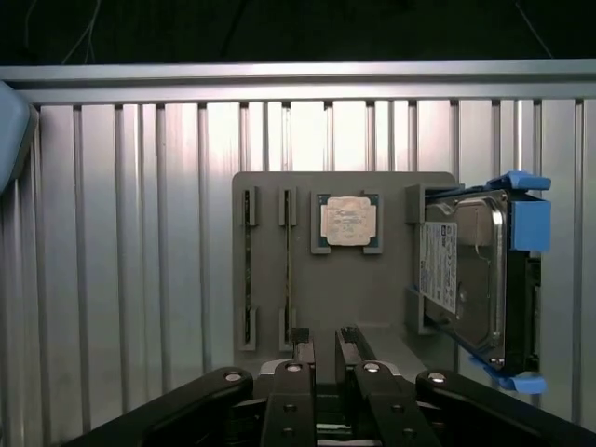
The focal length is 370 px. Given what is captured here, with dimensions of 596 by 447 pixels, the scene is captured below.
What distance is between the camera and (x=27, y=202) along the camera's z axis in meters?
0.348

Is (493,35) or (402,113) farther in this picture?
(493,35)

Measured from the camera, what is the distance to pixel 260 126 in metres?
0.347

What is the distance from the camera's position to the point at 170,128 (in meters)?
0.347

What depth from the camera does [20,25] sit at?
1188 mm

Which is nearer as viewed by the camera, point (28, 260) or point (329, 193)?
point (329, 193)

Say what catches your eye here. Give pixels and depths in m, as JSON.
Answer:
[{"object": "ram", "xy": [287, 270], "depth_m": 0.336}, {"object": "hard drive", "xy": [470, 279], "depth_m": 0.225}, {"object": "tray", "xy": [372, 298], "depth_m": 0.340}, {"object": "silver chip", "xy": [348, 222], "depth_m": 0.326}]

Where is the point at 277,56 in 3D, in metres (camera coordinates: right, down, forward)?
(-0.059, -0.532, 1.130)

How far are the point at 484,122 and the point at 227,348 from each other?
0.326 m

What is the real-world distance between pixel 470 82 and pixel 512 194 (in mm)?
202

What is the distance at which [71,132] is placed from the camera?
0.346 m

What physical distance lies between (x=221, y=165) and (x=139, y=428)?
29.2cm

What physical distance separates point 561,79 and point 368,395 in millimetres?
391

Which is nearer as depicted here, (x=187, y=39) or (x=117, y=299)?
(x=117, y=299)

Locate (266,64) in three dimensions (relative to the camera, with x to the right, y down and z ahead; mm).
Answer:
(-28, -154, 345)

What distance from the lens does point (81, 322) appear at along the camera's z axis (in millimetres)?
350

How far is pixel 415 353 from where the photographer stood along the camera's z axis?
0.343 meters

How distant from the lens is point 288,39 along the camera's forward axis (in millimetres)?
1128
